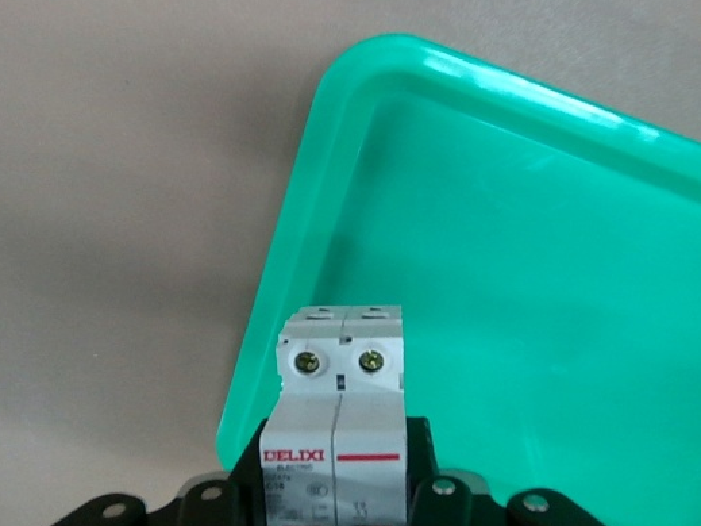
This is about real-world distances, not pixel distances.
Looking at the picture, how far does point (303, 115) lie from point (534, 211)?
0.409 ft

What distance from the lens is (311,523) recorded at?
0.136 metres

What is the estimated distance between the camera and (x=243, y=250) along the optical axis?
29.0 cm

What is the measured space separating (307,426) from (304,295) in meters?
0.147

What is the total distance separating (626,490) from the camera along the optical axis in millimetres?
306

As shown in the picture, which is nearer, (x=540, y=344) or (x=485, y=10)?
(x=485, y=10)

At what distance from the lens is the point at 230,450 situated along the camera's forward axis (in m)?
0.305

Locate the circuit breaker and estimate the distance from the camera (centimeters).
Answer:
(336, 448), 13.3 centimeters

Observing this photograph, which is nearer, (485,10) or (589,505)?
(485,10)

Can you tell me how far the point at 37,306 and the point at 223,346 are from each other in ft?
0.381

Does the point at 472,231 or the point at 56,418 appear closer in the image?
the point at 472,231

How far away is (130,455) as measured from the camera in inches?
13.93

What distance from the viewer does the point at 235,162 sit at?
27.3cm

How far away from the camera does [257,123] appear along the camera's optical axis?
0.867 ft

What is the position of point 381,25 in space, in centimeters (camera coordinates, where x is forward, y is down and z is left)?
(23.9, -11.0, -1.4)

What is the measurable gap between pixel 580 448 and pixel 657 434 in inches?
1.71

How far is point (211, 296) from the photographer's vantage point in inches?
11.93

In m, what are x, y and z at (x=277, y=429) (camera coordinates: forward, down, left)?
(0.137, 0.043, 0.019)
